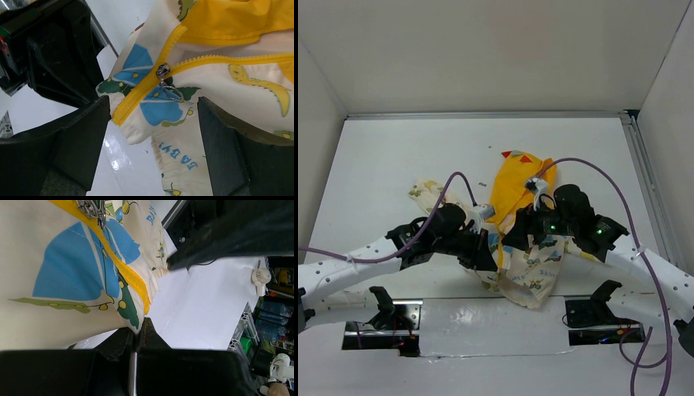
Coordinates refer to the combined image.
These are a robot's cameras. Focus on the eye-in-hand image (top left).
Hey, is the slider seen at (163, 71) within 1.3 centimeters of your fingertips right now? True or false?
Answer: false
